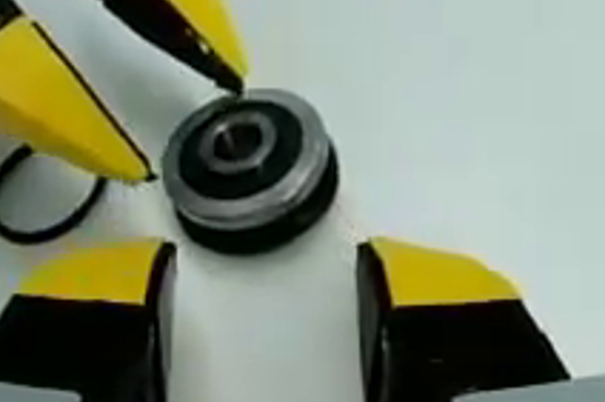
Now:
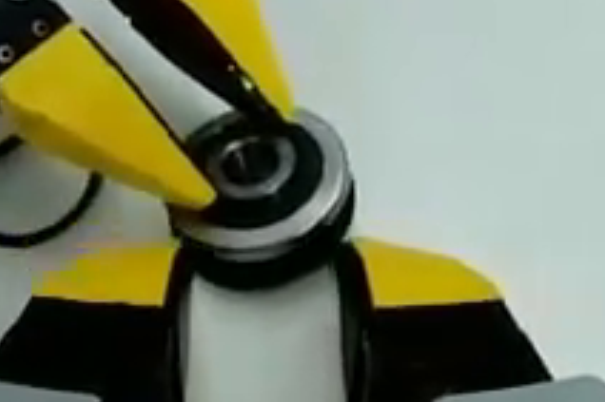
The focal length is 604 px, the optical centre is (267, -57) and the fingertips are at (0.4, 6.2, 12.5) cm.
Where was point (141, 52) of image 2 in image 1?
[113, 32]
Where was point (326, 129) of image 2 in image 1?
[302, 105]
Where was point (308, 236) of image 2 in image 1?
[290, 203]
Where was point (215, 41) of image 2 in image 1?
[173, 9]
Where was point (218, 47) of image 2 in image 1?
[175, 14]
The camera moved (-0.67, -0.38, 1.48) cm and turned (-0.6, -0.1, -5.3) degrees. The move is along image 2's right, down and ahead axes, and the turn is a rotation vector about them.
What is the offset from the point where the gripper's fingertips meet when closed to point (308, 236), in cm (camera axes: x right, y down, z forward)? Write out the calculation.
In image 1: (290, 203)
Lens distortion: too large to triangulate
Estimated depth ≈ 11.4 cm
Right of the camera ≈ 0.8 cm
Down from the camera ≈ 6.0 cm
From the fingertips = (right, down, depth) − fingertips = (0.8, 6.0, 11.4) − (0.4, 6.2, 12.5) = (0.4, -0.2, -1.1) cm
Between the fingers? yes
